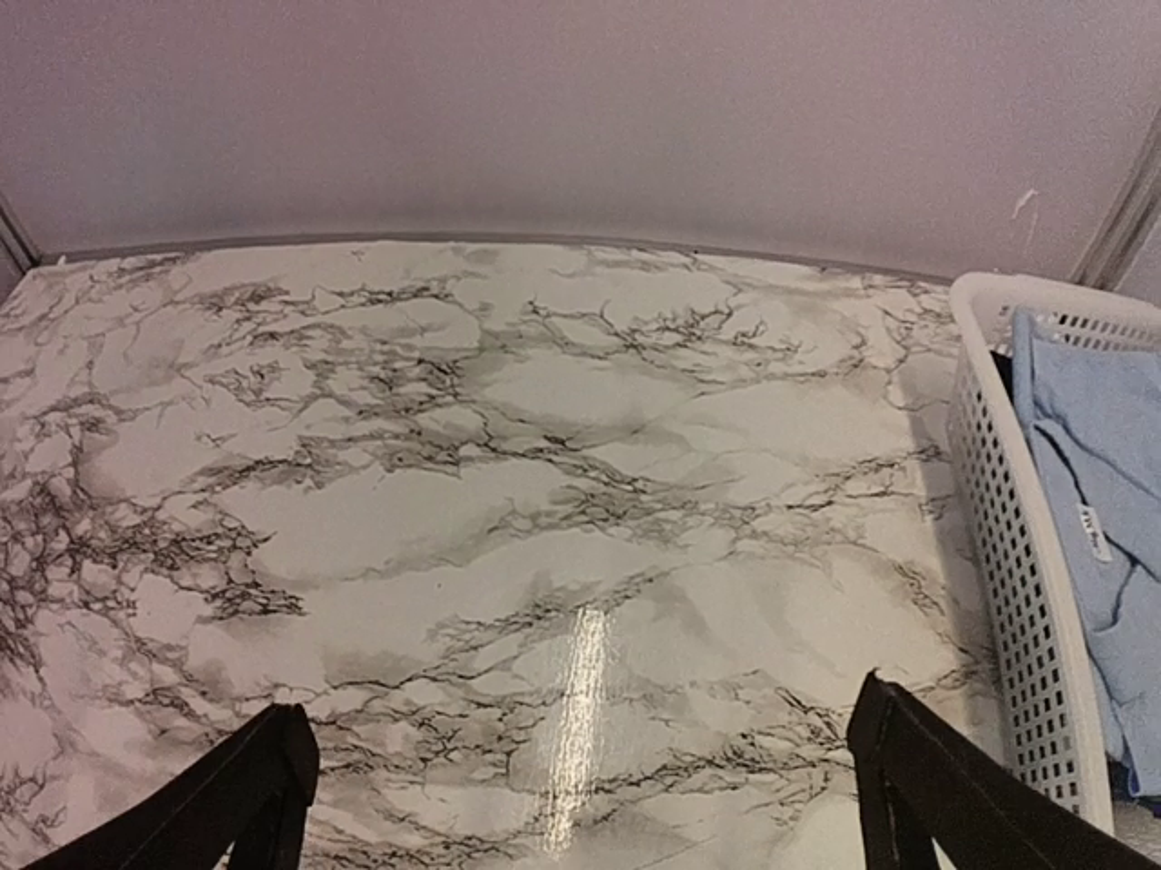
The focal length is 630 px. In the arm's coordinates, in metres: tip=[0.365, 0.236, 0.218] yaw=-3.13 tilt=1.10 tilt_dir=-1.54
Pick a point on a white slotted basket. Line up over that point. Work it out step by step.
White slotted basket: at (1049, 696)
Where the gripper would land: (587, 806)
Error right in the image ≈ 0.211 m
Error up in the image ≈ 0.011 m
Image right, in the arm's axes = (cos(yaw), sin(yaw)) = (cos(-3.13), sin(-3.13)) = (-1.000, -0.012)
Image up, in the arm's axes = (-sin(yaw), cos(yaw)) = (0.012, -1.000)
Move = error right * image right + error up * image up = 0.211 * (-1.000, -0.012) + 0.011 * (0.012, -1.000) = (-0.211, -0.014) m
Goal = tip + move = (0.365, 0.236) + (-0.211, -0.014) = (0.154, 0.222) m
Length of the move = sqrt((-0.211)^2 + (-0.014)^2) = 0.211 m
Already lined up (within 0.02 m)? 0.211 >= 0.02, so no
